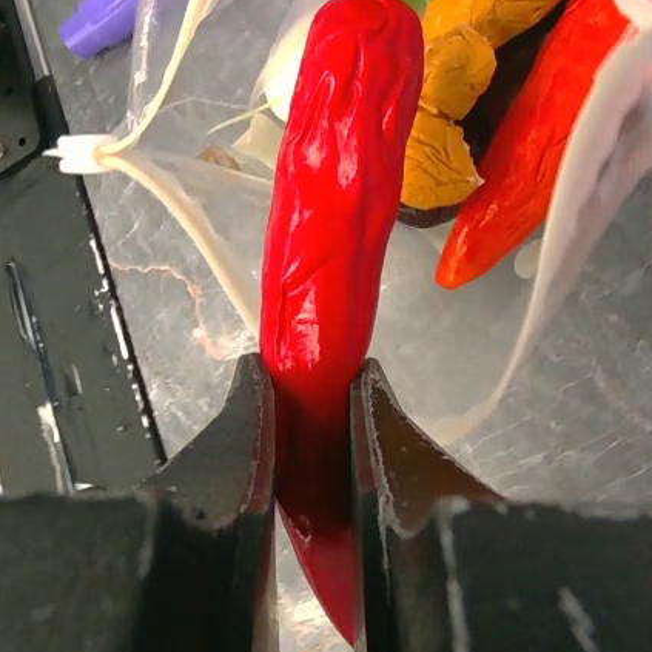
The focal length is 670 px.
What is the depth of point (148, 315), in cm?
38.4
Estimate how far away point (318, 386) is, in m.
0.121
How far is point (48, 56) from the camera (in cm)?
43.9
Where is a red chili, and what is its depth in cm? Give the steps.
Location: (338, 185)
Edges: (263, 303), (373, 317)
Size in pixels = √((373 - 263)² + (317 - 303)²) = 111 px
Real size ≈ 2.1 cm
Depth = focal length · real size / size in pixels = 670 · 2.1 / 111 = 12.7 cm
